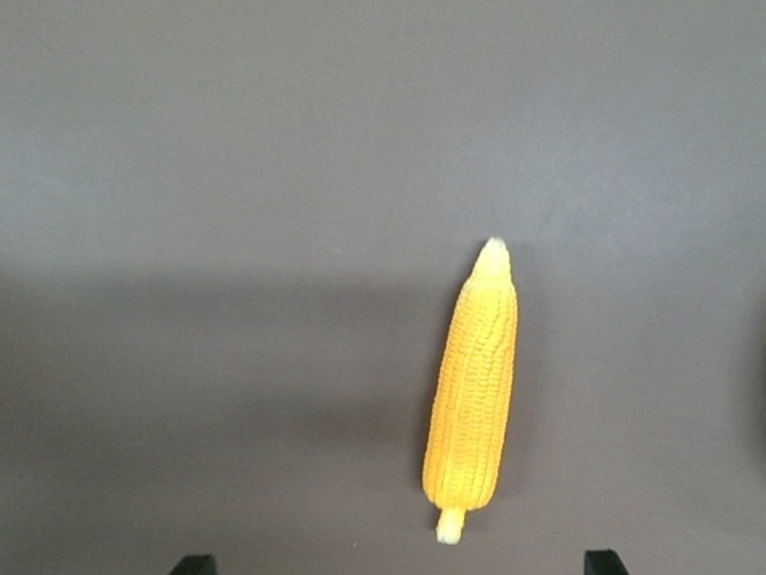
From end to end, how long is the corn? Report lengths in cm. roughly 20.5 cm
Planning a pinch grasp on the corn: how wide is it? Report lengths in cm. roughly 4.5 cm
